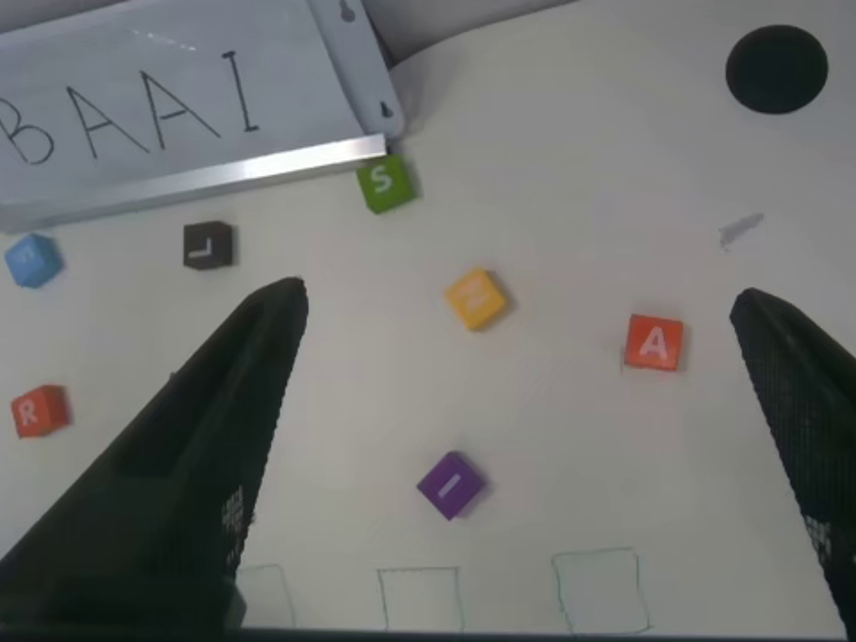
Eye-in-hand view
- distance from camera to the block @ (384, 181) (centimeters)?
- 38.1 cm
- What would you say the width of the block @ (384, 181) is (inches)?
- 1.3 in
